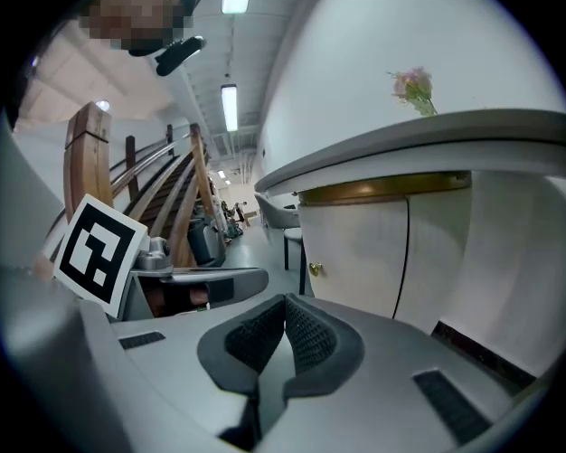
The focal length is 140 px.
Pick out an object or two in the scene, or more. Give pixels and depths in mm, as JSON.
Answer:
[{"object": "knob", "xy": [314, 268], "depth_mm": 245}]

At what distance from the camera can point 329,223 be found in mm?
204

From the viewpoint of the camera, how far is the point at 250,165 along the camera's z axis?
3898 millimetres

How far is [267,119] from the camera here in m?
2.092

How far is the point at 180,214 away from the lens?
4.223 ft

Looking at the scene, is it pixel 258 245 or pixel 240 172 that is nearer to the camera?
pixel 258 245

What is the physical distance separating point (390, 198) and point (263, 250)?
211.4cm

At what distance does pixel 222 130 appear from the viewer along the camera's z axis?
103.54 inches

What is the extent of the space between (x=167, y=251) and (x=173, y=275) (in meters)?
0.058

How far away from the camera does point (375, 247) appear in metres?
0.159

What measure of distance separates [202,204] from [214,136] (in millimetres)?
1783

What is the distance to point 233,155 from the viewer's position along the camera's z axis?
365.8 centimetres

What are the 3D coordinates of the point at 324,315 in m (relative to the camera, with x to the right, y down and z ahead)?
(0.024, 0.052, 0.070)

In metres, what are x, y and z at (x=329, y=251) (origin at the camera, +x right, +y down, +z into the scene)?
(0.077, 0.042, 0.218)

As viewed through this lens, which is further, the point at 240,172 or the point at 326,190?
the point at 240,172

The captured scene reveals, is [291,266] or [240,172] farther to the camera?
[240,172]

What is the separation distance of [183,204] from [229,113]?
5.545 ft

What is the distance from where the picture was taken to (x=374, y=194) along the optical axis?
0.147 metres
